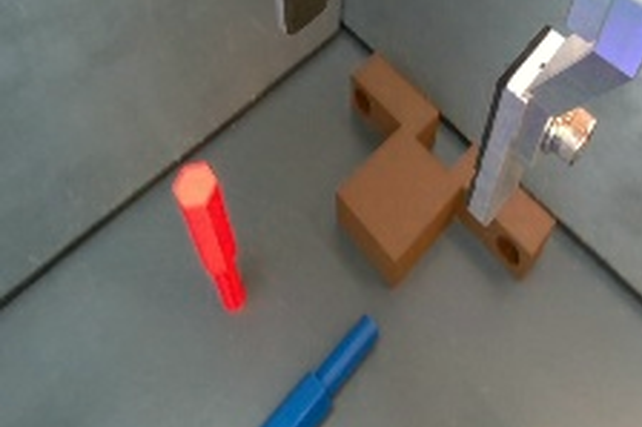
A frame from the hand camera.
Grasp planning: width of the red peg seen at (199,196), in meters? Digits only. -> 0.020
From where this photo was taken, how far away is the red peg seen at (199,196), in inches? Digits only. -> 9.1
